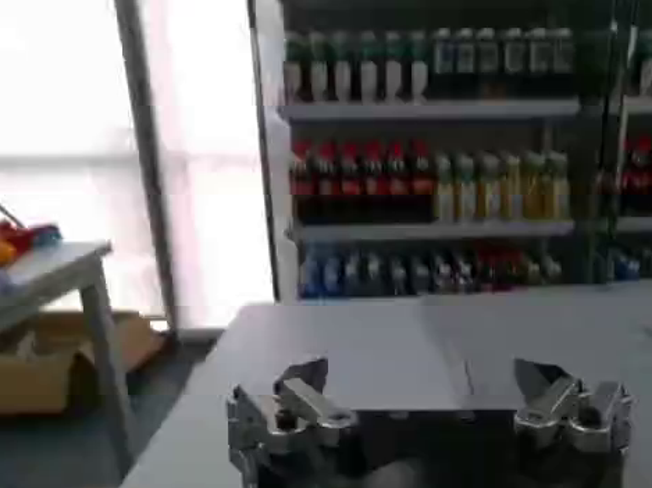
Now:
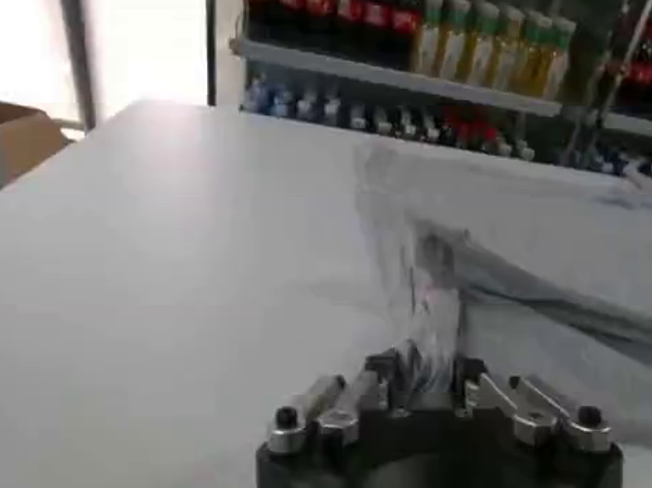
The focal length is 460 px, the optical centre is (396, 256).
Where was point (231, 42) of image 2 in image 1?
[285, 232]
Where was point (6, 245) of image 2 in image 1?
[193, 434]
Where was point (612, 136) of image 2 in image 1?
[628, 237]
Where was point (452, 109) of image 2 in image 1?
[479, 243]
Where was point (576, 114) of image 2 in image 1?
[587, 226]
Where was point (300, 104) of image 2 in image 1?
[347, 268]
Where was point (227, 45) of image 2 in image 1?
[283, 235]
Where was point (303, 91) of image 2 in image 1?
[348, 255]
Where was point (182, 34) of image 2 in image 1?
[243, 227]
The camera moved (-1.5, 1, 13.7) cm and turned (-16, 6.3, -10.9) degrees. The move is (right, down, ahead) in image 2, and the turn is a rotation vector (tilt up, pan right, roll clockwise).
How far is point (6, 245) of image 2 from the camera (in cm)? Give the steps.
In image 1: (193, 434)
Lens distortion: small
Corrected for the turn = (193, 434) rotated by (16, -6.3, 10.9) degrees = (124, 259)
Shift in x = 124 - 6 = 118 px
Pixels from centre = 124 - 396 = -272 px
Depth = (focal length * move right - pixels from centre * move ahead) / shift = (460 * (-1.5) - (-272) * 13.7) / 118 = (-690 - (-3726.4)) / 118 = 3036.4 / 118 = 25.7 cm
